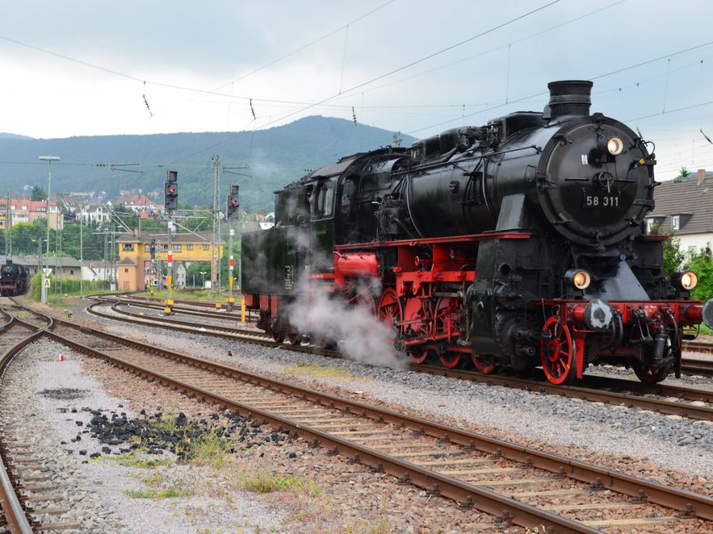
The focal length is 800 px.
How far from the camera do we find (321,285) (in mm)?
17566

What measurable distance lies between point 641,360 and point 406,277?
4549 millimetres

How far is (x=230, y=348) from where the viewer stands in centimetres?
2015

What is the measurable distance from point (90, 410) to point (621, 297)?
7696mm

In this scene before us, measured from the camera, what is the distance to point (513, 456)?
7.39m

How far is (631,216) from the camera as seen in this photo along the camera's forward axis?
40.0 ft

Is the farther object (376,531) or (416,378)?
(416,378)

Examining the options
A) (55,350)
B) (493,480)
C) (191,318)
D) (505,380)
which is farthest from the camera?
(191,318)

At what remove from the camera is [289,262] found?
19.3 m

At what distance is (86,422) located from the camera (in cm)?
1003

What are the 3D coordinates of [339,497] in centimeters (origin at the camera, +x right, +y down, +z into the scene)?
(-14, 186, 644)

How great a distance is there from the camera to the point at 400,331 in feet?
48.7

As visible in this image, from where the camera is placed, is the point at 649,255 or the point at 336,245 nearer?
the point at 649,255

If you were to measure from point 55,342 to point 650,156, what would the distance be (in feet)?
56.2

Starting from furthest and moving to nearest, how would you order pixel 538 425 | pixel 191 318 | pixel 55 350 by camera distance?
1. pixel 191 318
2. pixel 55 350
3. pixel 538 425

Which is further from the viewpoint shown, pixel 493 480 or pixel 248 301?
pixel 248 301

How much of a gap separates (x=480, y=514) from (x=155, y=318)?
28.6 m

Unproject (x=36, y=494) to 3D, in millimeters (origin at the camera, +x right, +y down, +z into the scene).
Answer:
(-2584, 1837, 6488)

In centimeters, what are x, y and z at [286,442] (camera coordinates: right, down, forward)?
(-76, 189, 859)

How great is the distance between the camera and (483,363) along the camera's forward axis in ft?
43.2

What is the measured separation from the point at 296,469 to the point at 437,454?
1.39 meters

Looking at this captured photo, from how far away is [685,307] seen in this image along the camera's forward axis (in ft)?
37.8

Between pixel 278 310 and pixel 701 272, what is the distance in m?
18.3
